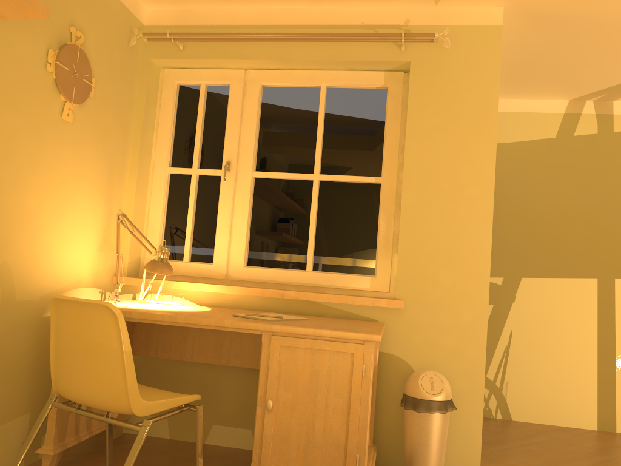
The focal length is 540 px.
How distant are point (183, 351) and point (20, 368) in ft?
2.60

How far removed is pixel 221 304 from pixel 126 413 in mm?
1125

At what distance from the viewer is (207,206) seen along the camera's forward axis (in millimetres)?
3131

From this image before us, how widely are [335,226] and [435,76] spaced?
957mm

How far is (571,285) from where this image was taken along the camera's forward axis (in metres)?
3.93

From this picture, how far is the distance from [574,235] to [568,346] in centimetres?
81

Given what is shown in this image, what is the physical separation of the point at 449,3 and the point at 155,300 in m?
2.18

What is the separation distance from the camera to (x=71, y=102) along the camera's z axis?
2.48 metres

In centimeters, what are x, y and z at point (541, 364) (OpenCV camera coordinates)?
(168, 96, 391)

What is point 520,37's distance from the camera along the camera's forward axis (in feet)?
10.3

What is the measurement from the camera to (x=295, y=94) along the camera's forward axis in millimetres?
3108

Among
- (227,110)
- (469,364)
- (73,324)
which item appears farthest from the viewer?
(227,110)

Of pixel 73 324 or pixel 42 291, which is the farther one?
pixel 42 291

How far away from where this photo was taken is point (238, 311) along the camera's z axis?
269cm

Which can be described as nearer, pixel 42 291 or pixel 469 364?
pixel 42 291

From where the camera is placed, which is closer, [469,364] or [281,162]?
[469,364]

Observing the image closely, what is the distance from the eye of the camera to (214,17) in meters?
3.07

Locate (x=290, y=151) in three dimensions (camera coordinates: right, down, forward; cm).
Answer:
(-11, -47, 308)

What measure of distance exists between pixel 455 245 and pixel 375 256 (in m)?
0.44

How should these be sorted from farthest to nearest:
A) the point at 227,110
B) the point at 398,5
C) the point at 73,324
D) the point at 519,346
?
the point at 519,346 > the point at 227,110 > the point at 398,5 > the point at 73,324

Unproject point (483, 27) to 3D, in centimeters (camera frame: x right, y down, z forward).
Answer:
(91, -108, 281)

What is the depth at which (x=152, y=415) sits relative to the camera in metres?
2.91

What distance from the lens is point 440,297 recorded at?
8.92 feet
